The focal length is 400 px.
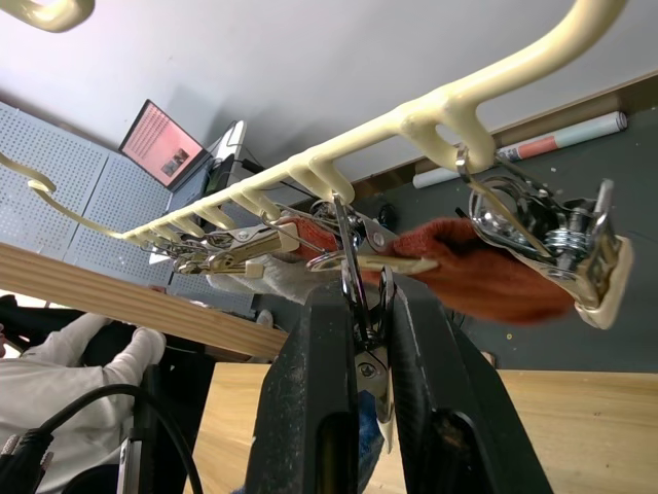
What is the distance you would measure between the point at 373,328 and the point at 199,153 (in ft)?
4.10

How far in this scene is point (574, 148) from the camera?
40.93 inches

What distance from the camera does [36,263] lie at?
0.43m

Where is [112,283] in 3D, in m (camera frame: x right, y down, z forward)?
(-0.261, 0.046, 0.478)

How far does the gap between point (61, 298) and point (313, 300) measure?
471 millimetres

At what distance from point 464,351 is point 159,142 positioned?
138.1cm

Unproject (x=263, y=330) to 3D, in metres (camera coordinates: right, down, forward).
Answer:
(-0.098, 0.127, 0.596)

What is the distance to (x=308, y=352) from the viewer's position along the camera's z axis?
0.223ft

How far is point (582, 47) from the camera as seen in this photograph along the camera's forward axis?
74 mm

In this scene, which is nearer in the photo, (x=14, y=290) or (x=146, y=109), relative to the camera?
(x=14, y=290)

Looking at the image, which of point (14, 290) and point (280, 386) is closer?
point (280, 386)

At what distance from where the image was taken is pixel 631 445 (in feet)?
0.80

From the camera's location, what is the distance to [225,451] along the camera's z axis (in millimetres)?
552

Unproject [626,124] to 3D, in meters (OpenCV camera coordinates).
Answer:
(0.713, -0.292, 0.956)

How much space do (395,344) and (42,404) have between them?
44.79 inches

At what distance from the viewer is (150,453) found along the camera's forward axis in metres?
0.19

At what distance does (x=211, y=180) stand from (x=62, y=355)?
0.64 meters

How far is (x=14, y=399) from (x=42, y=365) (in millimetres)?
120

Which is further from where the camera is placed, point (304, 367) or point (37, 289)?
point (37, 289)

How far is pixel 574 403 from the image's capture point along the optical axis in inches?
10.75

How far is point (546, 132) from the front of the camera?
1.10m

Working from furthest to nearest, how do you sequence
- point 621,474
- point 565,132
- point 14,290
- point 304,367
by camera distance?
1. point 565,132
2. point 14,290
3. point 621,474
4. point 304,367

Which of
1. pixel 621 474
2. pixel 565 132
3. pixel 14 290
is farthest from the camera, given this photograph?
pixel 565 132
